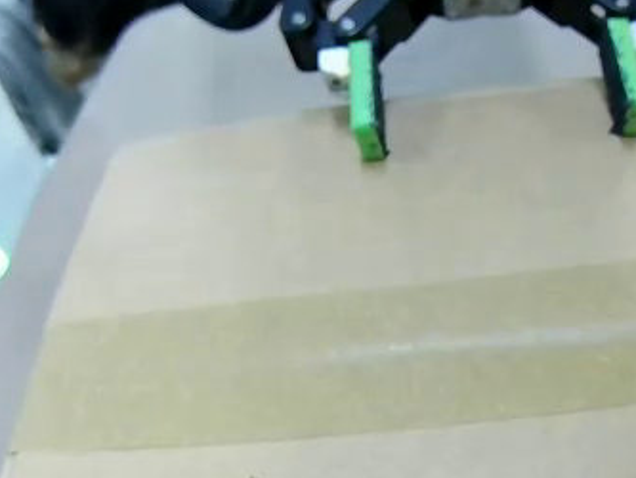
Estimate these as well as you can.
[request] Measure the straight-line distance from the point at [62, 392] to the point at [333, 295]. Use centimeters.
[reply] 8.6cm
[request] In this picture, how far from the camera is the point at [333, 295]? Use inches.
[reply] 7.8in
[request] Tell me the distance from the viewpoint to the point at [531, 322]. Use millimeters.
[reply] 175mm
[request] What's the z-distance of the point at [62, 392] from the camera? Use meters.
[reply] 0.195m
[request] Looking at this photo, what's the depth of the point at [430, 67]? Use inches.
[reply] 19.3in
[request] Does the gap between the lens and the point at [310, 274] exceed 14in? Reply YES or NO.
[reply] NO
